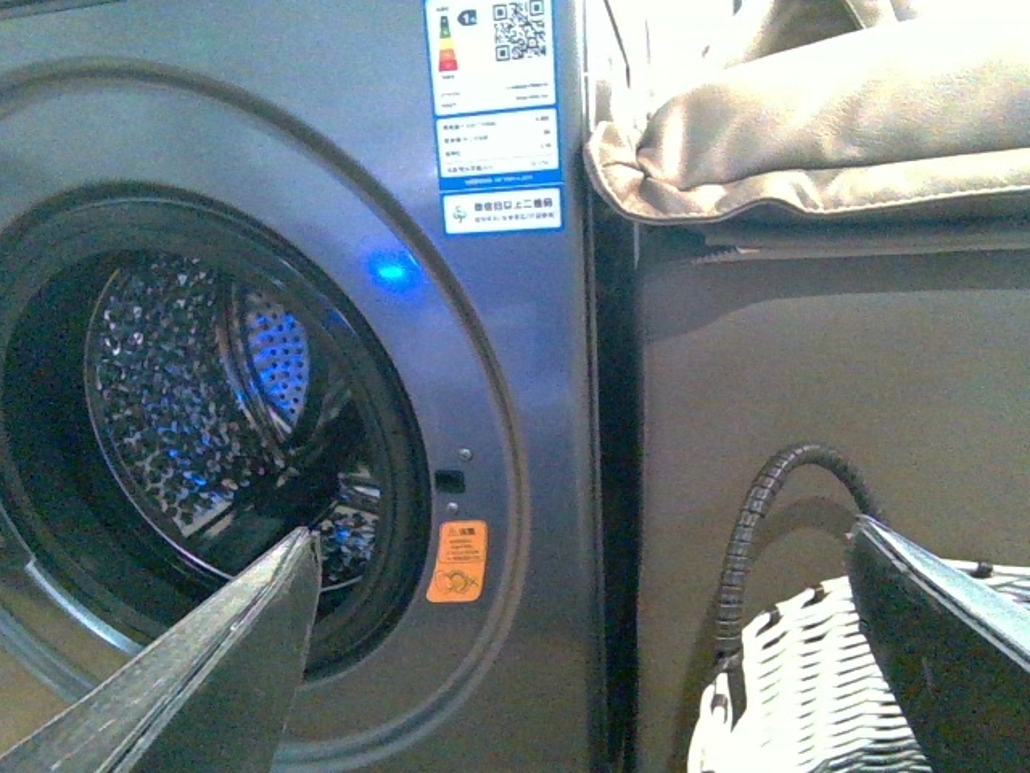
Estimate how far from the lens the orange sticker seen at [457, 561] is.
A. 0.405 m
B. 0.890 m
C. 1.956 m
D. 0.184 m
A
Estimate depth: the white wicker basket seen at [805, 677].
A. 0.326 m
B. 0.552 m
A
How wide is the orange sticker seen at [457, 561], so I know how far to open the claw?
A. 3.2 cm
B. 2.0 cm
A
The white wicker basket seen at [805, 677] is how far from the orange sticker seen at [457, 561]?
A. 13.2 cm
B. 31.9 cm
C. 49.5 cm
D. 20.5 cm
D
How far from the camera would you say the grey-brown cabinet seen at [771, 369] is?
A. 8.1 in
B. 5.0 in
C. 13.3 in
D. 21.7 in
C
